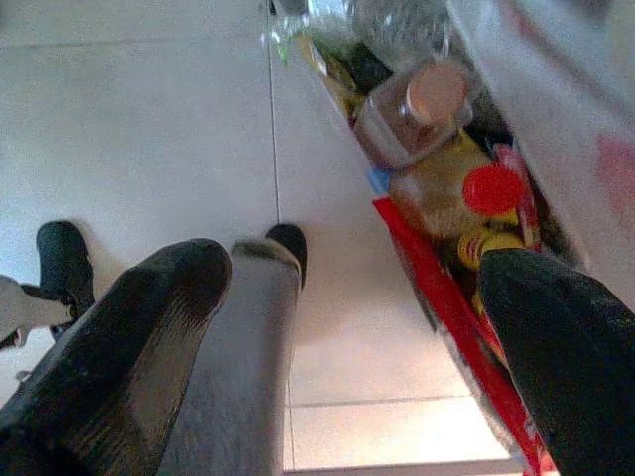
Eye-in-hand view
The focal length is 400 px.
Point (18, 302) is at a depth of 47.6 cm.
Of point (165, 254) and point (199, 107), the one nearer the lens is point (165, 254).
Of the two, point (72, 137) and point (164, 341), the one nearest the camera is point (164, 341).
